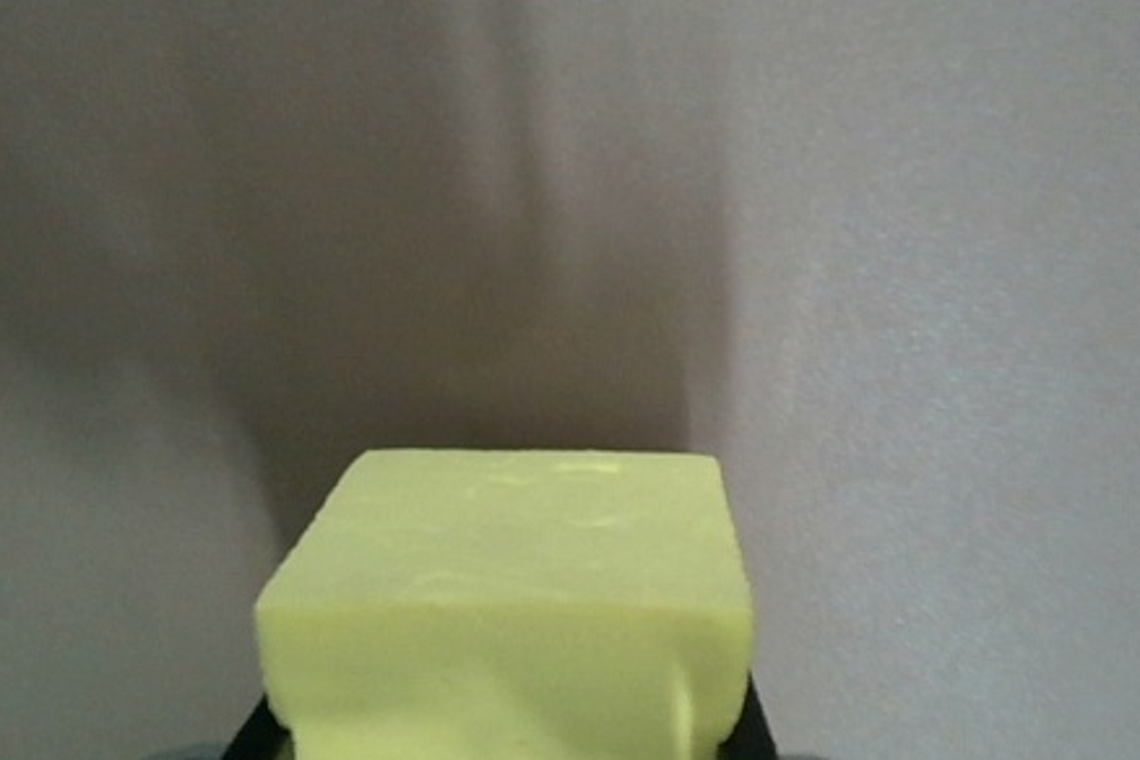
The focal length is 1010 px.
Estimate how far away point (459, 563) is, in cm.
13.2
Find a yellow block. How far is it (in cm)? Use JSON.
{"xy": [508, 636], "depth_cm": 12.4}
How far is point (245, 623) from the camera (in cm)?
20.4
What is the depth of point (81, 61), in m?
0.172
